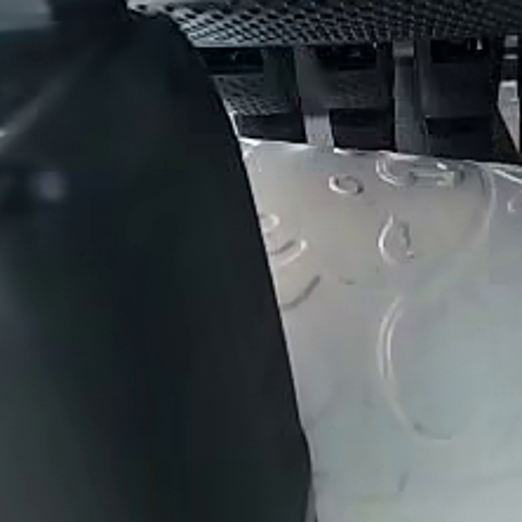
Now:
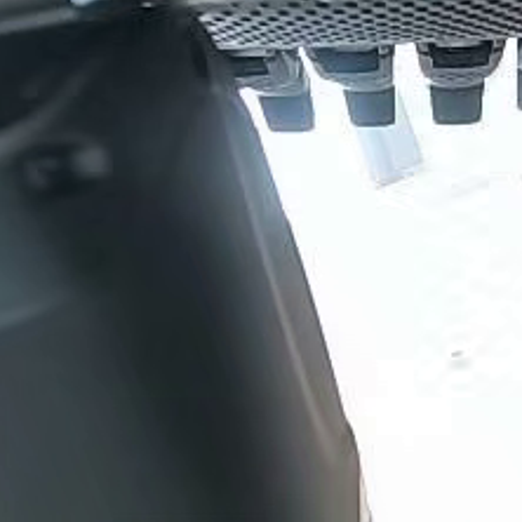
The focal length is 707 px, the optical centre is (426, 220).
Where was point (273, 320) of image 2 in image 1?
on the gripper
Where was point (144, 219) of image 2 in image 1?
on the gripper
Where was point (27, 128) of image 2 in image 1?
on the gripper
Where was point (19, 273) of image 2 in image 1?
on the gripper
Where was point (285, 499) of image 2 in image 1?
on the gripper
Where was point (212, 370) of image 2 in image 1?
on the gripper
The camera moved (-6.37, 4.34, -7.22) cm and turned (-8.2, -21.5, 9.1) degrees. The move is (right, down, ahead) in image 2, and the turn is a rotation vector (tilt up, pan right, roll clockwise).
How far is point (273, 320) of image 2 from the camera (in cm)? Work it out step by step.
Same point in image 1: it moves with the camera, so can't triangulate
Estimated depth ≈ 6.0 cm
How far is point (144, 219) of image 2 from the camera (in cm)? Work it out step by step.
Same point in image 1: it moves with the camera, so can't triangulate
Estimated depth ≈ 5.0 cm
